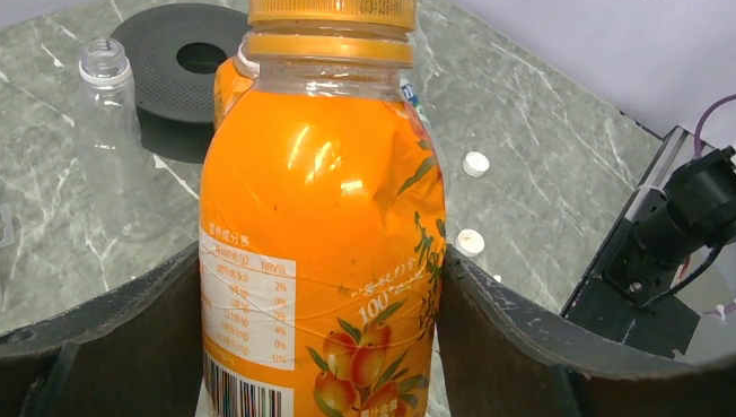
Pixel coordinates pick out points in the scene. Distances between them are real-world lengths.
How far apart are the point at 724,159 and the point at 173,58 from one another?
1.909 feet

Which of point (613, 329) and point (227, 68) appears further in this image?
point (613, 329)

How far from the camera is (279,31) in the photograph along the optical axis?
0.102 meters

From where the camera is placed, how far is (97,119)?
0.324m

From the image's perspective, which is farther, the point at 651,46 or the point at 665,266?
the point at 651,46

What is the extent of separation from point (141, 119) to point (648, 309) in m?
0.590

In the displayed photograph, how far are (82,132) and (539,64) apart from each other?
70.8 centimetres

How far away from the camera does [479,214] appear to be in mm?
588

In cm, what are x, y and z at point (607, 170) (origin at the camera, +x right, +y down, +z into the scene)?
(33.8, -5.5, 69.7)

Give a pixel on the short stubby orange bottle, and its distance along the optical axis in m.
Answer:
[322, 259], 0.097 m

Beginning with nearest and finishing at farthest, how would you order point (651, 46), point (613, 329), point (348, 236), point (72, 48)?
point (348, 236) < point (613, 329) < point (72, 48) < point (651, 46)

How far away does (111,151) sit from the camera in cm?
34.5

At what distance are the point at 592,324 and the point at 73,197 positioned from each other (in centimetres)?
55.1

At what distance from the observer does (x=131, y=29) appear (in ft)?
1.723

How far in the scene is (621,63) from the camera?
80.4 cm

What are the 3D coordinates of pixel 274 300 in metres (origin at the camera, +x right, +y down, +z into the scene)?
(-0.019, 0.019, 0.100)

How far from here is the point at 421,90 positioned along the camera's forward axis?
2.287 ft

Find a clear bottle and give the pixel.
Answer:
(105, 90)

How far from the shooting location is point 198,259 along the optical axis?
0.391 ft
